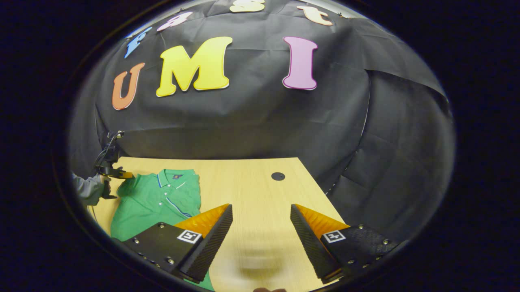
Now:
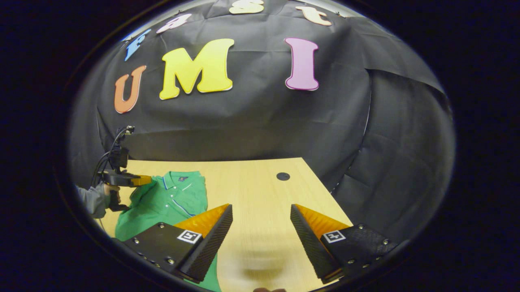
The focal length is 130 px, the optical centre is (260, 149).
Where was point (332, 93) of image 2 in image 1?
[330, 93]
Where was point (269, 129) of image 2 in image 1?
[265, 128]
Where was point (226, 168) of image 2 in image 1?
[220, 167]
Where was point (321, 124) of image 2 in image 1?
[317, 124]
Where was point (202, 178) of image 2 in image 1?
[196, 176]
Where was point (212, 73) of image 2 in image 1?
[209, 70]
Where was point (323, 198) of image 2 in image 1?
[318, 198]
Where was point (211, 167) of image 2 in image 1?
[206, 166]
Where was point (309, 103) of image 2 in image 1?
[306, 103]
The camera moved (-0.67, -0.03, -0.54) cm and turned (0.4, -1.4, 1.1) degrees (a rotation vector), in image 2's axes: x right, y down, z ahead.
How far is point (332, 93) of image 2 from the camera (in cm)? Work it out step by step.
In image 1: (330, 93)
Lens distortion: too large to triangulate
Estimated depth ≈ 49.7 cm
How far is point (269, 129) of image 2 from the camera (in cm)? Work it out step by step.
In image 1: (265, 128)
Lens distortion: small
With the camera's turn undone = (265, 128) rotated by (-0.4, 1.4, -1.1) degrees = (268, 129)
Disparity in x = 268 - 269 = -1 px, too small to triangulate
Estimated depth ≈ 56.0 cm
